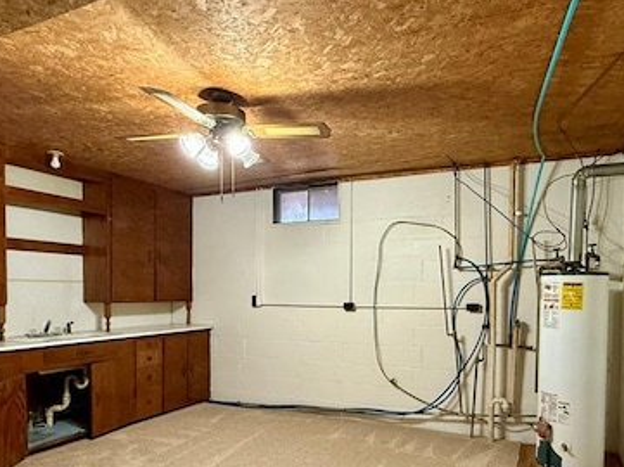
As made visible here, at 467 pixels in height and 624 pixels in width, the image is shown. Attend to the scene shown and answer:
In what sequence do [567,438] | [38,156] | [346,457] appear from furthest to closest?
[38,156]
[346,457]
[567,438]

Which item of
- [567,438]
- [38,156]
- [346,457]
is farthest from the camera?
[38,156]

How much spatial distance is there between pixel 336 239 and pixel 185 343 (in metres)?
1.93

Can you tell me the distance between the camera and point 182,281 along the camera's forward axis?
4.96m

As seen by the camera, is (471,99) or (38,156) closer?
(471,99)

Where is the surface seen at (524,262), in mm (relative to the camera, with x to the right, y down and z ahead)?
(1801, 242, 3321)

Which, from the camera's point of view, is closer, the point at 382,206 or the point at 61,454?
the point at 61,454

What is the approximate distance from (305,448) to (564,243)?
2.67 m

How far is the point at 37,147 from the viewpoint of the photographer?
3.68 m

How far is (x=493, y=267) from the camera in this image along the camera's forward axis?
344 cm

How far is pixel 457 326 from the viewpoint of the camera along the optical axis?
11.5ft

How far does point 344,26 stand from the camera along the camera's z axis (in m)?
1.85

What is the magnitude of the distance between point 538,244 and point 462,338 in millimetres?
1021

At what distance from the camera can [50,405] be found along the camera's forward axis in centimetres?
372

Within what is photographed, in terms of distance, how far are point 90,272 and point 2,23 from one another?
3016mm

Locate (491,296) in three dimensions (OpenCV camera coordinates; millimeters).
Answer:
(1564, 547, 3404)

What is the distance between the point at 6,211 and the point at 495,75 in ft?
12.3

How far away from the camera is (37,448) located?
10.7ft

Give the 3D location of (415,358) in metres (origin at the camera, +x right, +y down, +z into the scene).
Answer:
(0.97, 1.17, 3.66)

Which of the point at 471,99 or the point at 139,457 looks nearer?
the point at 471,99

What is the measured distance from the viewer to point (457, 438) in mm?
3239

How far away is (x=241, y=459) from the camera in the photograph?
117 inches

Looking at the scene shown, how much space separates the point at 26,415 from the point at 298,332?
2.22 m
